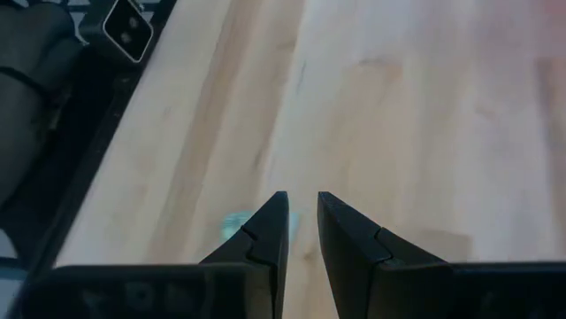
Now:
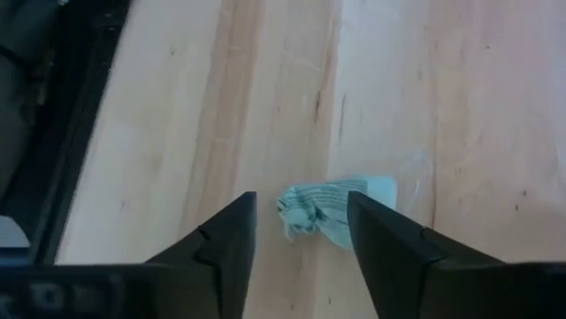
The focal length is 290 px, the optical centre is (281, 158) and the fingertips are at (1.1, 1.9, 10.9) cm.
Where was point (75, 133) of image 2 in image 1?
[88, 164]
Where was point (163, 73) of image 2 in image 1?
[157, 127]
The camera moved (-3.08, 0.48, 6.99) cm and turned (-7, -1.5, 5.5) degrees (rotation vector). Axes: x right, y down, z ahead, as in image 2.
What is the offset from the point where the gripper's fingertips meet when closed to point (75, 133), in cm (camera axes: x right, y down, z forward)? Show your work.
Match in image 1: (88, 164)
Lens distortion: small
Without the rotation = (88, 164) rotated by (7, 1.5, -5.5) degrees = (98, 147)
Parallax in x = 98 − 75 = 23 px
Pixels from centre = 98 − 281 = -183 px
Depth = (focal length × move right − pixels from centre × move ahead) ÷ parallax = (290 × (-3.08) − (-183) × 6.99) ÷ 23 = (-893.2 − (-1279.17)) ÷ 23 = 385.97 ÷ 23 = 16.8 cm
Right of the camera ≈ -12.1 cm
Down from the camera ≈ -1.5 cm
From the fingertips = (right, down, depth) − fingertips = (-12.1, -1.5, 16.8) − (1.1, 1.9, 10.9) = (-13.2, -3.4, 5.9) cm
Would closing now pinch that exact spot? no
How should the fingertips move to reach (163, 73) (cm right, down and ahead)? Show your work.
Match in image 1: (157, 127)
Lens distortion: small
Without the rotation = (157, 127) rotated by (7, 1.5, -5.5) degrees = (160, 103)
Parallax in y = 103 − 73 = 30 px
Pixels from centre = 103 − 158 = -55 px
Depth = (focal length × move down − pixels from centre × move ahead) ÷ parallax = (290 × 0.48 − (-55) × 6.99) ÷ 30 = (139.2 − (-384.45)) ÷ 30 = 523.65 ÷ 30 = 17.5 cm
Right of the camera = (x − centre x) × depth ÷ focal length = (163 − 281) × 17.5 ÷ 290 = -7.1 cm
Down from the camera = (y − centre y) × depth ÷ focal length = (73 − 158) × 17.5 ÷ 290 = -5.1 cm
From the fingertips = (right, down, depth) − fingertips = (-7.1, -5.1, 17.5) − (1.1, 1.9, 10.9) = (-8.2, -7.0, 6.6) cm
Would closing now pinch that exact spot? no
